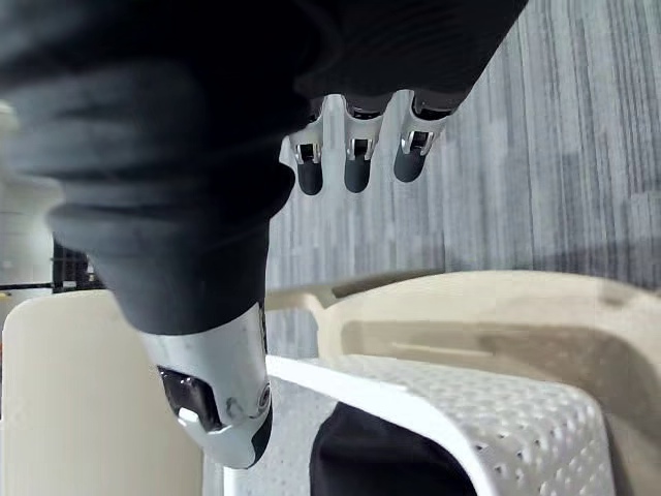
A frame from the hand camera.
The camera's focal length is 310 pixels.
Q: Depth estimate for the spot at <232, 395>, please.
[1] 0.110 m [2] 0.049 m [3] 0.033 m [4] 0.073 m
A: 4
Q: What distance is the spot at <413, 165> from the camera at?
[1] 0.176 m [2] 0.089 m
A: 1
Q: How far are the spot at <232, 395> and the spot at <192, 372> from each other (m)?
A: 0.013 m
Q: The spot at <353, 175> vs the spot at <101, 153>: how much deeper into the scene is the first?
[1] 0.148 m [2] 0.094 m [3] 0.059 m
A: 1
Q: how far the spot at <101, 153> from the spot at <413, 165>
[1] 0.229 m [2] 0.163 m
A: 2
Q: Where along the depth axis is the spot at <509, 240>, counting from the camera?
[1] 0.348 m [2] 0.605 m
A: 2
